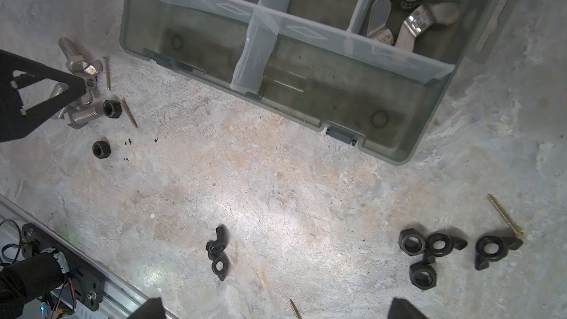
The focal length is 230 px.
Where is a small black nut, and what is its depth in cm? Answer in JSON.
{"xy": [101, 147], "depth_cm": 33.0}
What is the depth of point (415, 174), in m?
0.218
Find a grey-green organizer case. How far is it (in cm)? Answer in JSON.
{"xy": [312, 89], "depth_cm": 23.3}
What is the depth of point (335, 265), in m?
0.260
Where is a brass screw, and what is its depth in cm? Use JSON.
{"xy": [123, 105], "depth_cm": 31.6}
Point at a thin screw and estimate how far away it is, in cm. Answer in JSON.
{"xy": [490, 197], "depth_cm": 20.2}
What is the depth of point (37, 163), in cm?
40.3
